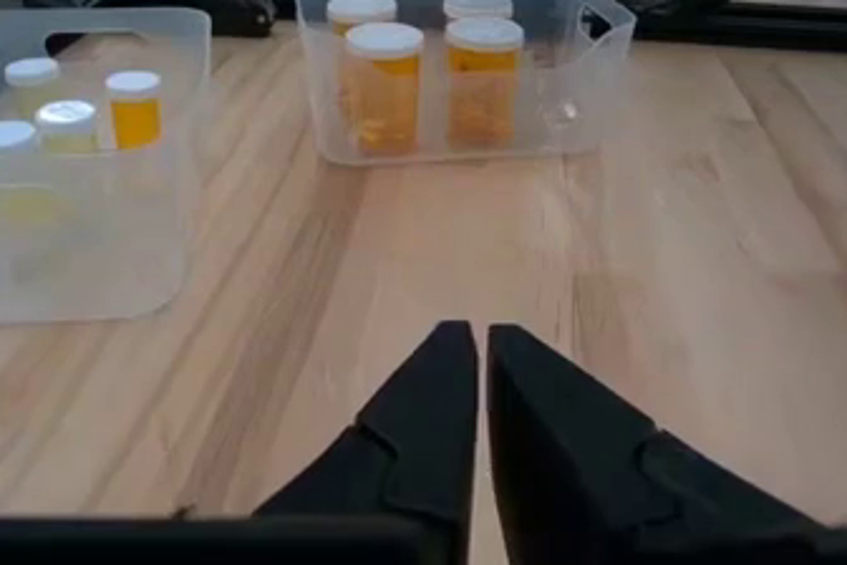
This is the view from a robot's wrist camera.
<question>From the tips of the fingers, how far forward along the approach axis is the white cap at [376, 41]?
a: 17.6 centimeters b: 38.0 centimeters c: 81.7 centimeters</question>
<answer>b</answer>
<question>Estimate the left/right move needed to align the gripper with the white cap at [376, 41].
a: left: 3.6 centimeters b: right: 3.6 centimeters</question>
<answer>a</answer>
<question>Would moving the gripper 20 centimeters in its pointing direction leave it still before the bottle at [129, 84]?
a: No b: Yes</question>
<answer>b</answer>
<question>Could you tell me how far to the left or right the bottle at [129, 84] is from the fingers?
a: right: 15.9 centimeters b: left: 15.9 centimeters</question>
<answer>b</answer>
